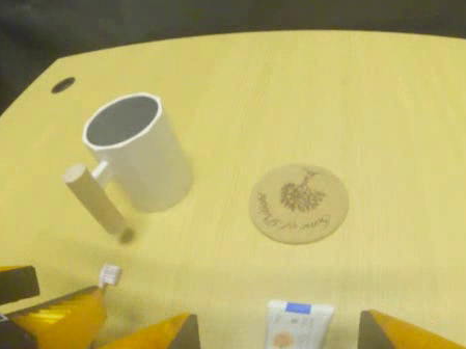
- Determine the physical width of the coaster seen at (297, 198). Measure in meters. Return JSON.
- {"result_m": 0.086}
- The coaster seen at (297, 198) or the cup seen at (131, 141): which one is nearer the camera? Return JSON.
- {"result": "cup"}
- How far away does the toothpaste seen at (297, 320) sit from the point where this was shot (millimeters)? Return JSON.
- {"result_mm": 207}
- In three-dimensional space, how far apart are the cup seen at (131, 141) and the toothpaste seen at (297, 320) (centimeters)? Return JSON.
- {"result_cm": 18.4}
